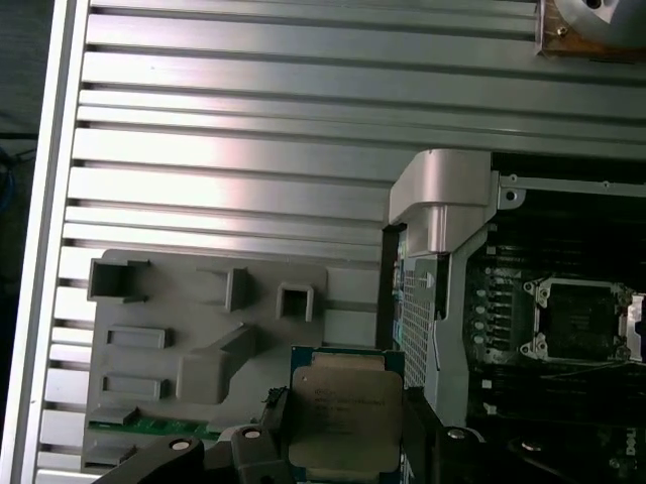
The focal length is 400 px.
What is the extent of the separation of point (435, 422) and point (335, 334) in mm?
259

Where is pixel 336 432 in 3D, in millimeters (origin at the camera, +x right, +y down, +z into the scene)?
(6, 70, 151)

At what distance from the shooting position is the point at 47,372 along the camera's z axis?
0.39m

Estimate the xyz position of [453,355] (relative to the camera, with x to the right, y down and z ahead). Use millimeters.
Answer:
(72, 59, 215)

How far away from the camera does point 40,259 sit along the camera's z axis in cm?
39.6

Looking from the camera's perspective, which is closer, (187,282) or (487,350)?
(487,350)

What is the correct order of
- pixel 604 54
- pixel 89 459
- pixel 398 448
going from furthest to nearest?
1. pixel 604 54
2. pixel 89 459
3. pixel 398 448

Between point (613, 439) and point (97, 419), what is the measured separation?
456 millimetres

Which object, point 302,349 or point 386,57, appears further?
point 386,57

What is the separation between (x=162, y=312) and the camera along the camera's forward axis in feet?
1.24

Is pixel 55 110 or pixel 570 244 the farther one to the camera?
pixel 55 110

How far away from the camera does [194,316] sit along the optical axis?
378mm

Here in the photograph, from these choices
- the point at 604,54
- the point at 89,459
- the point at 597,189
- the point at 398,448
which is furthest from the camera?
the point at 604,54

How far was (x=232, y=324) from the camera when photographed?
377 mm

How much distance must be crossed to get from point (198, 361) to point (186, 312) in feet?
0.50

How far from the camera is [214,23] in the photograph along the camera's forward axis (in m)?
0.40

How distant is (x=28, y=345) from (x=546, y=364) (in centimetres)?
48.9

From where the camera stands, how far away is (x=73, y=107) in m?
0.40

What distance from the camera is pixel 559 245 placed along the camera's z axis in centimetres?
35.7

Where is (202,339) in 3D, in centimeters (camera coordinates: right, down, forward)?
(-11.2, 8.8, 37.7)

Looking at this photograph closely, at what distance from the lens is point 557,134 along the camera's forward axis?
0.39 m

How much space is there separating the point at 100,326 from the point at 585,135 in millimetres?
503

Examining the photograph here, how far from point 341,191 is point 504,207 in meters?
0.19
